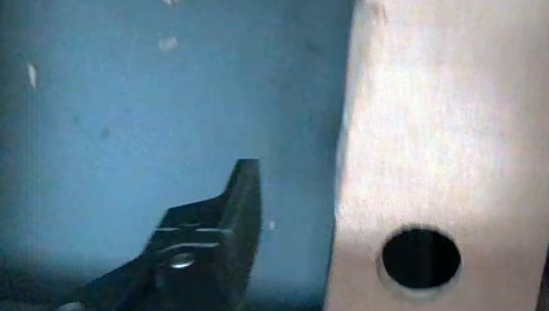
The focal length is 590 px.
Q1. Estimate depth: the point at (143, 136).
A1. Close to 28.0 cm.

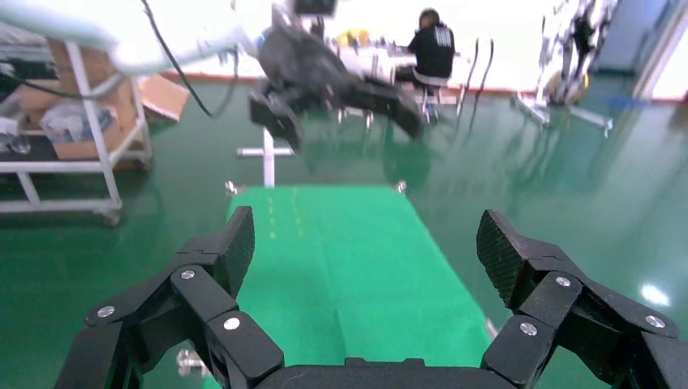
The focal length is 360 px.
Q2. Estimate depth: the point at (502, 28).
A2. Close to 400.7 cm.

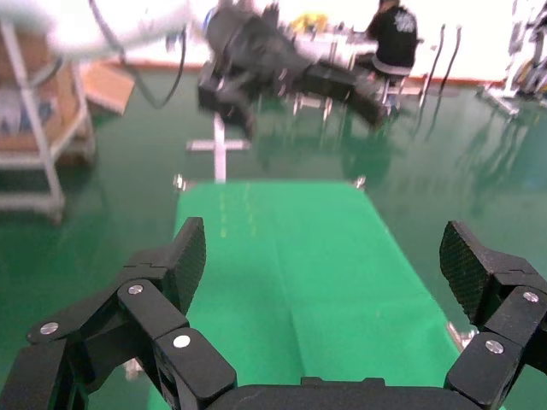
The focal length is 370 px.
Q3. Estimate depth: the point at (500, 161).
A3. Close to 297.9 cm.

